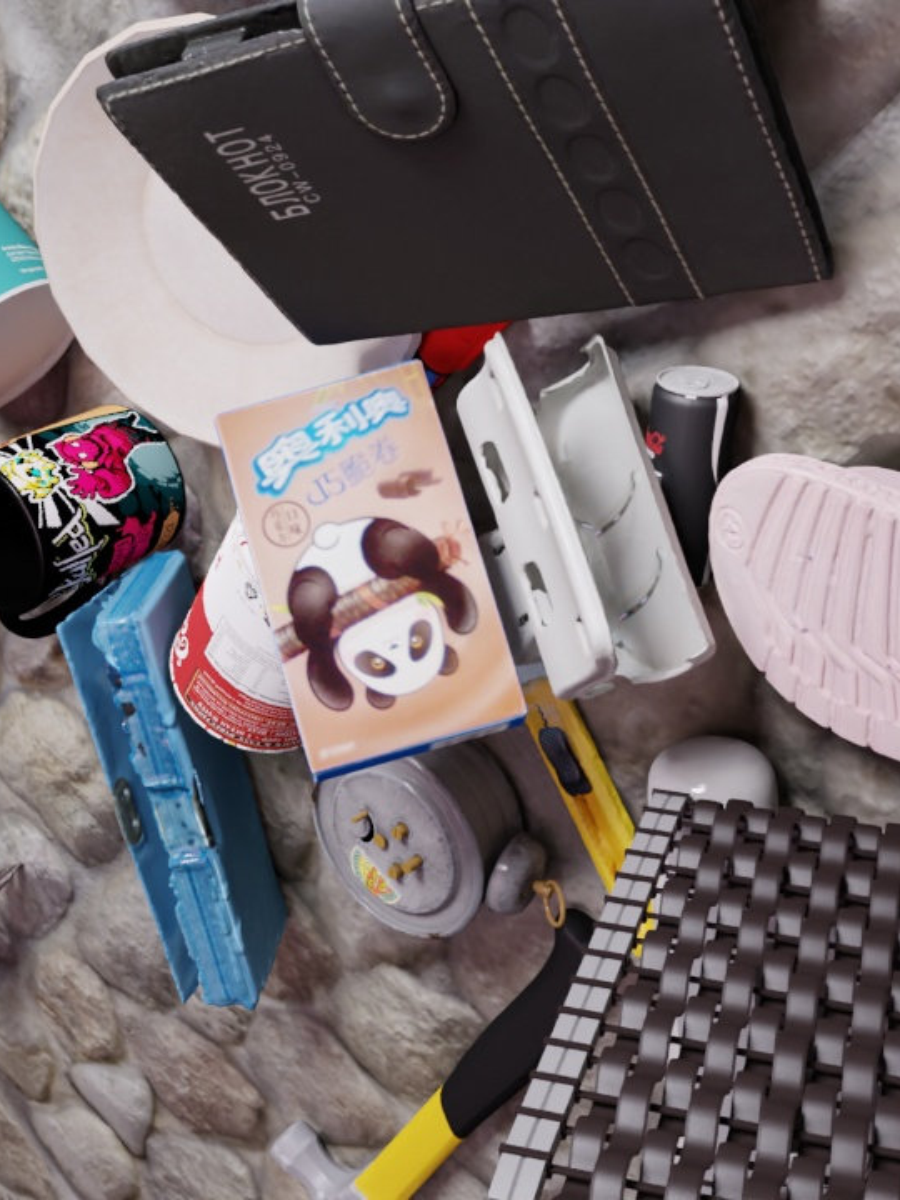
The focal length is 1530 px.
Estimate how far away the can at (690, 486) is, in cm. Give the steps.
Opposite edges: (730, 373), (695, 585)
Actual size ≈ 8.1 cm
Size in pixels = √((730 − 695)² + (585 − 373)²) = 215 px
Depth = focal length × actual size / size in pixels = 1530 × 8.1 / 215 = 57.6 cm
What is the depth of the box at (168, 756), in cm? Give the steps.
Opposite edges: (121, 576), (252, 1009)
Actual size ≈ 23.5 cm
Size in pixels = √((252 − 121)² + (1009 − 576)²) = 452 px
Depth = focal length × actual size / size in pixels = 1530 × 23.5 / 452 = 79.5 cm
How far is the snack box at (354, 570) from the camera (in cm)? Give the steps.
Opposite edges: (311, 389), (415, 754)
Actual size ≈ 15.1 cm
Size in pixels = √((415 − 311)² + (754 − 389)²) = 380 px
Depth = focal length × actual size / size in pixels = 1530 × 15.1 / 380 = 60.8 cm
